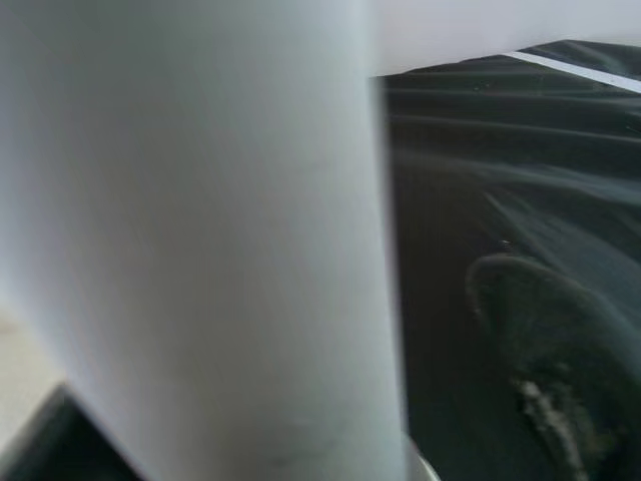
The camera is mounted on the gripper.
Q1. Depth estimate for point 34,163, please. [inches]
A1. Approximately 5.0 inches.

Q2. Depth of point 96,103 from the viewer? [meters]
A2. Approximately 0.120 meters.

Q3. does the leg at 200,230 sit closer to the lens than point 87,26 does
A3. No.

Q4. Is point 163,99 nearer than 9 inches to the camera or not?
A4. Yes.

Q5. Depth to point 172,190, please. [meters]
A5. Approximately 0.130 meters.

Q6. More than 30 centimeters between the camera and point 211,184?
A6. No.

